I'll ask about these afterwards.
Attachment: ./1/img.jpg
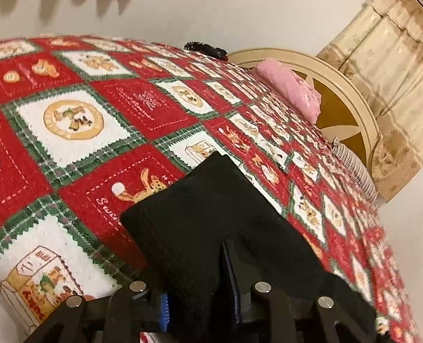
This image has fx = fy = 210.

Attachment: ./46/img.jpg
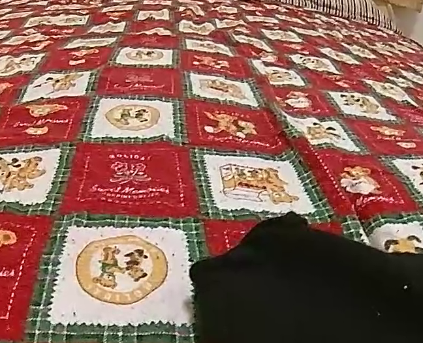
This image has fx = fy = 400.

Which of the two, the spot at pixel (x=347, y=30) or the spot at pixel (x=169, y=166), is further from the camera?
the spot at pixel (x=347, y=30)
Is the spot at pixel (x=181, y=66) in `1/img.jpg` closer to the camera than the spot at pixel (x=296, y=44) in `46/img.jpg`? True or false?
true
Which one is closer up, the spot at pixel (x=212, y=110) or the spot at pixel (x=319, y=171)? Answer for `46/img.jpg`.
the spot at pixel (x=319, y=171)
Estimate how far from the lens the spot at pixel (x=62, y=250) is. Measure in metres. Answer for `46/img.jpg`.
0.218 m
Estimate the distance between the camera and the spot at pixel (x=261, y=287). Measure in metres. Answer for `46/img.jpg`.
0.169 m
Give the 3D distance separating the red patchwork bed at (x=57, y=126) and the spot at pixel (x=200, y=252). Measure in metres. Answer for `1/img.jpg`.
0.135 m
